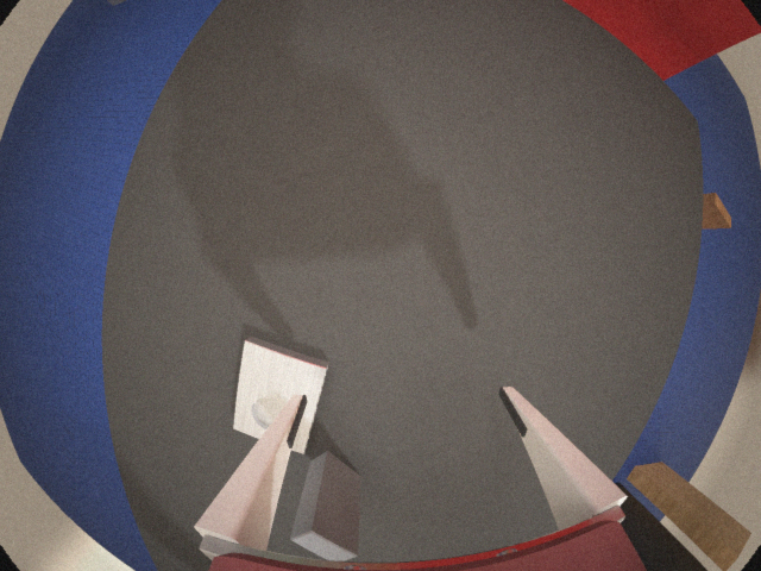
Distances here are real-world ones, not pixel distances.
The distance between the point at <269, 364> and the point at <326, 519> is 9.0 cm.
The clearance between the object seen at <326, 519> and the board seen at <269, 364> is 1.1 cm.
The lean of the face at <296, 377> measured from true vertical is 90°.
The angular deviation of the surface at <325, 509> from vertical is 0°.
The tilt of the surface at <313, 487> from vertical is 0°.
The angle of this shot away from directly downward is 6°.
